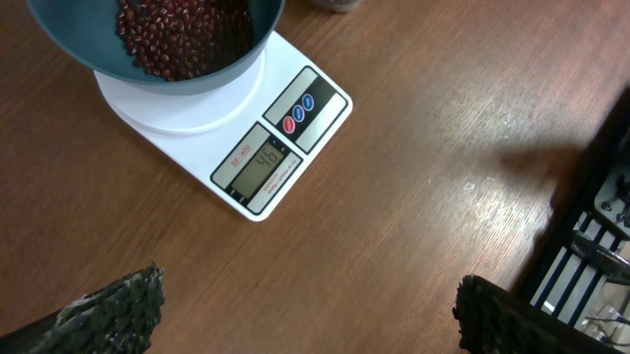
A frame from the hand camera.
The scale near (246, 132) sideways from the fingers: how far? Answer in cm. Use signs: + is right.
-6.2
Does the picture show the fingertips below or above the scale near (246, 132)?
below
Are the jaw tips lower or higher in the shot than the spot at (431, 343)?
higher
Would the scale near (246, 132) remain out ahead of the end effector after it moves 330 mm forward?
no
